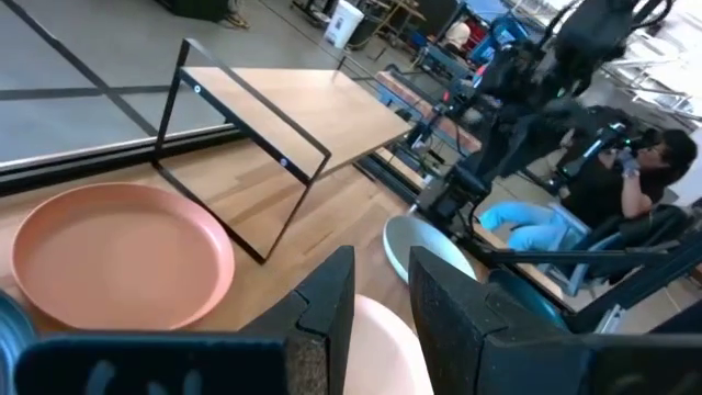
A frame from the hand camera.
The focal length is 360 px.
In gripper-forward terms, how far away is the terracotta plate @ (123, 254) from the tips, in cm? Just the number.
21.7
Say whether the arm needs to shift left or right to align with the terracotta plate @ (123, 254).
left
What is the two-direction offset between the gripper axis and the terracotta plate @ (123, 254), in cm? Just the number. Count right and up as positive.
[-24.2, -11.6]
